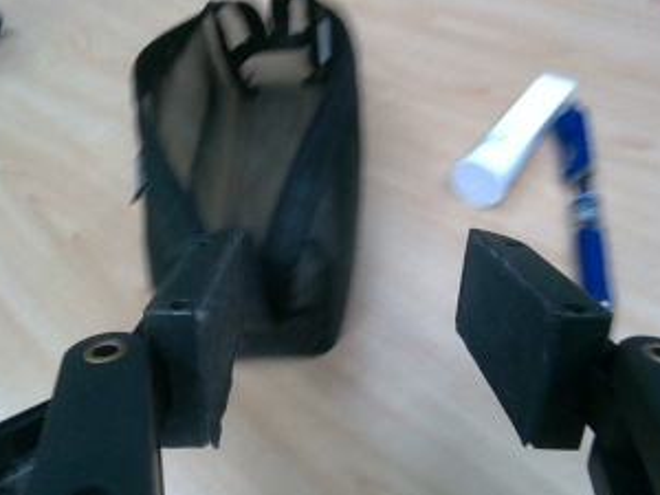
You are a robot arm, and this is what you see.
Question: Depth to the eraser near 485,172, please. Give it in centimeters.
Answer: approx. 22.1 centimeters

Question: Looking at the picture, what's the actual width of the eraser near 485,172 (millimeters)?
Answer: approx. 22 millimeters

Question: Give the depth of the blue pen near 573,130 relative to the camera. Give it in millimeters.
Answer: approx. 247 millimeters

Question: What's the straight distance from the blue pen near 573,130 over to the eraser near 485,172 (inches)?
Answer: approx. 2.6 inches

